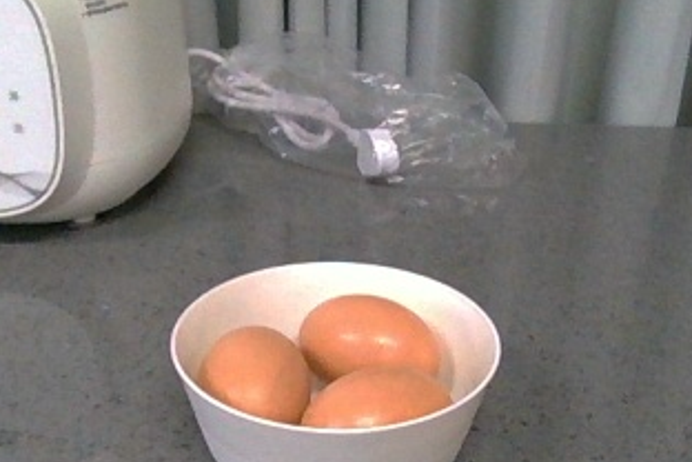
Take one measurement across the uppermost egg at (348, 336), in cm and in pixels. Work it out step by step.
True size ≈ 5.2 cm
Edges: (300, 339), (433, 333)
Apparent size = √((433 - 300)² + (339 - 333)²) = 133 px
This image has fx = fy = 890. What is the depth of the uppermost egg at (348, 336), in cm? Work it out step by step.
Distance from the camera = focal length · true size / apparent size = 890 · 5.2 / 133 = 34.8 cm
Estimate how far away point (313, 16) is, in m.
0.68
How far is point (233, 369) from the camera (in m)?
0.31
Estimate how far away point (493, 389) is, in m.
0.38
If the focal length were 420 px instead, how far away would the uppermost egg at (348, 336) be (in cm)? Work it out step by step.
Distance from the camera = focal length · true size / apparent size = 420 · 5.2 / 133 = 16.4 cm
